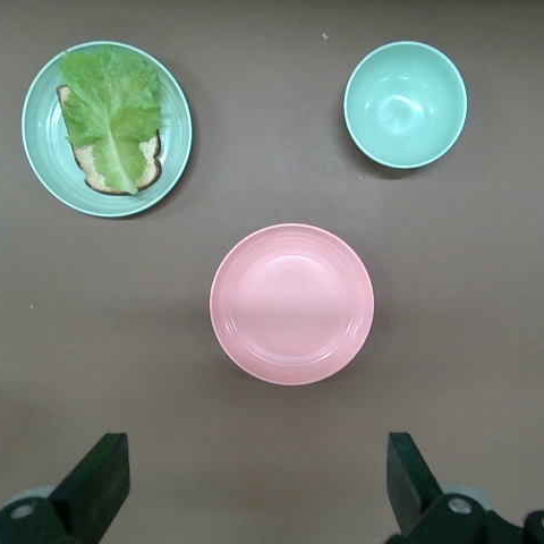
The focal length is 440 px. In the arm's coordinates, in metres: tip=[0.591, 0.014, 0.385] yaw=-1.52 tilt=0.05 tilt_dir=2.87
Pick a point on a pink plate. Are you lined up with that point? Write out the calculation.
Pink plate: pixel (291, 295)
Going straight down, the gripper lands at: (283, 284)
Error right in the picture: about 0.009 m
Error up in the picture: about -0.013 m
Picture right, in the arm's axes = (cos(yaw), sin(yaw)) = (cos(-1.52), sin(-1.52)) = (0.051, -0.999)
Picture up, in the arm's axes = (-sin(yaw), cos(yaw)) = (0.999, 0.051)
Move = error right * picture right + error up * picture up = 0.009 * (0.051, -0.999) + (-0.013) * (0.999, 0.051) = (-0.013, -0.010) m
New position = tip + move = (0.591, 0.014) + (-0.013, -0.010) = (0.578, 0.004) m
Length of the move = sqrt((-0.013)^2 + (-0.010)^2) = 0.016 m
Lined up (within 0.02 m)? 0.016 < 0.02, so yes
